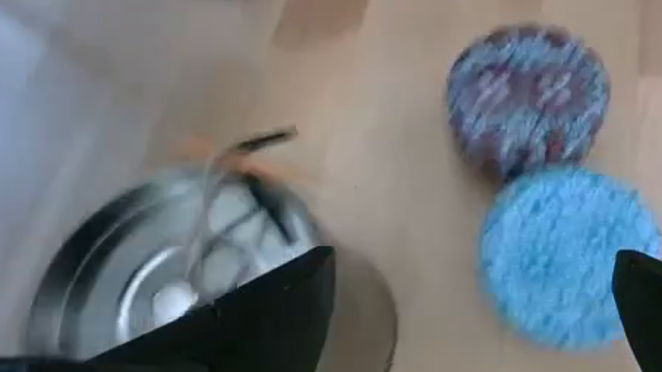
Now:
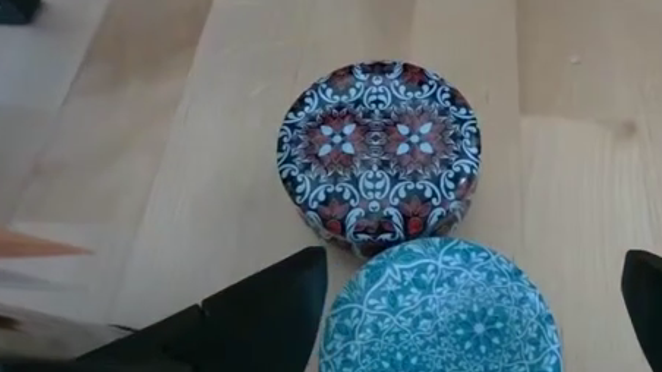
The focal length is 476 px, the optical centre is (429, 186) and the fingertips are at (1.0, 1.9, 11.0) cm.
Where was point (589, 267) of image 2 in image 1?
out of view
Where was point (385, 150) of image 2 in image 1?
[534, 94]
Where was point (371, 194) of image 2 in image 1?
[522, 125]
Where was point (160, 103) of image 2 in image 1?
[341, 55]
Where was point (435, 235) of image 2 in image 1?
[569, 161]
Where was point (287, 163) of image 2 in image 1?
[457, 100]
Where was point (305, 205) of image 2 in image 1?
[470, 132]
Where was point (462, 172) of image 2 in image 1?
[594, 114]
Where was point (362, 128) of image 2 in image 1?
[516, 76]
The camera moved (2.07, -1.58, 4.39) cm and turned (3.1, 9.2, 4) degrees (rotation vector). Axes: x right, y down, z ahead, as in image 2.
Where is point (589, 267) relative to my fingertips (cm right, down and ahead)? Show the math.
Same point in image 1: out of view, so can't triangulate
Depth by eye: about 16.7 cm
Right of the camera = (x - centre x) * depth / focal length = (589 - 429) * 16.7 / 476 = 5.6 cm
Down from the camera = (y - centre y) * depth / focal length = (267 - 186) * 16.7 / 476 = 2.8 cm
Offset = (right, down, depth) - fingertips = (5.6, 2.8, 16.7) - (1.0, 1.9, 11.0) = (4.6, 0.9, 5.7) cm
Is that point where the fingertips would close? no
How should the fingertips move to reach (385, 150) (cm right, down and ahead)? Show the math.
Same point in image 1: (534, 94)
Lens distortion: small
Corrected for the turn = (534, 94) rotated by (-3.1, -9.2, -4) degrees = (450, 118)
Disparity in x = 450 - 385 = 65 px
Pixels from centre = 450 - 429 = 21 px
Depth = (focal length * move right - pixels from centre * move ahead) / disparity = (476 * 2.07 - 21 * 4.39) / 65 = (985.32 - 92.19) / 65 = 893.13 / 65 = 13.7 cm
Right of the camera = (x - centre x) * depth / focal length = (385 - 429) * 13.7 / 476 = -1.3 cm
Down from the camera = (y - centre y) * depth / focal length = (150 - 186) * 13.7 / 476 = -1.0 cm
Offset = (right, down, depth) - fingertips = (-1.3, -1.0, 13.7) - (1.0, 1.9, 11.0) = (-2.3, -2.9, 2.7) cm
Is that point where the fingertips would close? no
